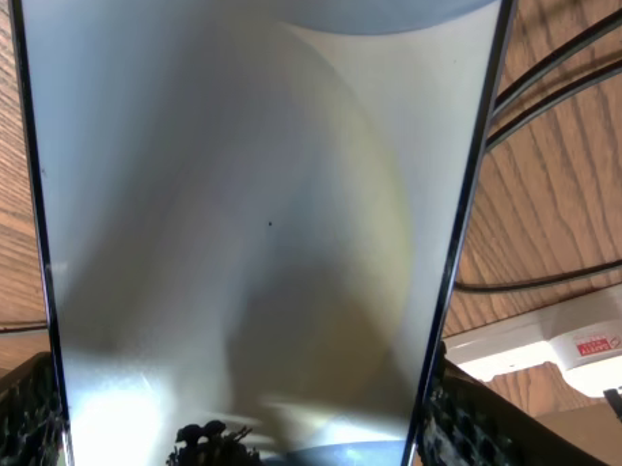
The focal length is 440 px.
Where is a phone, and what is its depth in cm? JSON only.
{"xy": [257, 108], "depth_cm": 7.0}
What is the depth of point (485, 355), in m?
0.340
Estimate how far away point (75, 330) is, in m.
0.083
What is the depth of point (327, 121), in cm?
7.0
